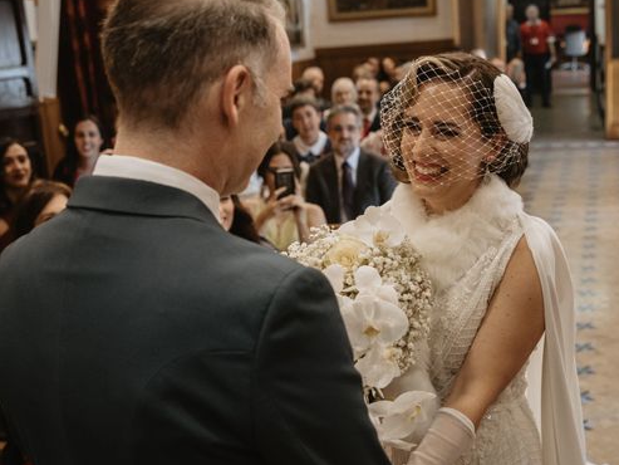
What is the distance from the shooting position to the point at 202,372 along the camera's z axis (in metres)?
1.00

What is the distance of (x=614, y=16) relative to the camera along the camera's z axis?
502 inches

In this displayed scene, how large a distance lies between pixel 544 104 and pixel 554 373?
54.1 ft

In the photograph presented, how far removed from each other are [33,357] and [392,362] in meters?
0.77

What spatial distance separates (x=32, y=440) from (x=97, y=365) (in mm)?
227

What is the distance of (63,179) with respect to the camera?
239 inches

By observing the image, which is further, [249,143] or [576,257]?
[576,257]

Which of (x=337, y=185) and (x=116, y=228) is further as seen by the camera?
(x=337, y=185)

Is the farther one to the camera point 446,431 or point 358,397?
point 446,431

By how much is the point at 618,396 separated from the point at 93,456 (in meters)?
4.23

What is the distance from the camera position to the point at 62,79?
857 cm

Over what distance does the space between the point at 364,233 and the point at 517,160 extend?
0.44 meters

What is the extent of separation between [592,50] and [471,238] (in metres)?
17.1

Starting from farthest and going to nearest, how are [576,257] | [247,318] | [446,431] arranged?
[576,257], [446,431], [247,318]

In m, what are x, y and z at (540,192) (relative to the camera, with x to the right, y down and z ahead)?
(2.70, -0.46, 10.04)

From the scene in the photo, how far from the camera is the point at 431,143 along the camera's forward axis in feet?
6.30

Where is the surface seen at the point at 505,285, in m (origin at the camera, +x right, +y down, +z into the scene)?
(0.43, 0.12, 1.90)

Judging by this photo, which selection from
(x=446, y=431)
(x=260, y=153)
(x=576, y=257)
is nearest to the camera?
(x=260, y=153)

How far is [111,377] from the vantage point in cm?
103

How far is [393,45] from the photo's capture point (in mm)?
14556

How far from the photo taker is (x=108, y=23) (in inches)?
45.0

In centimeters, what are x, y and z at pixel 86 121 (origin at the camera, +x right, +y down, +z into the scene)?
(-159, -79, 617)

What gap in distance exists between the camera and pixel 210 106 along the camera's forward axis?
43.4 inches
